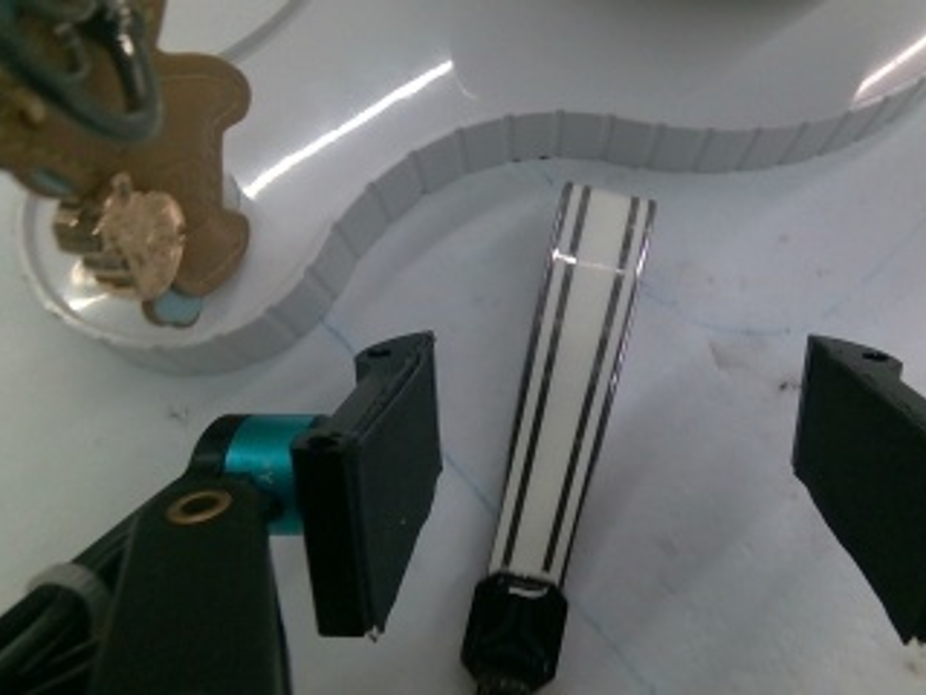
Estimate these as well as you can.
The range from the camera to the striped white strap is 11 cm.
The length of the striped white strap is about 7 cm.
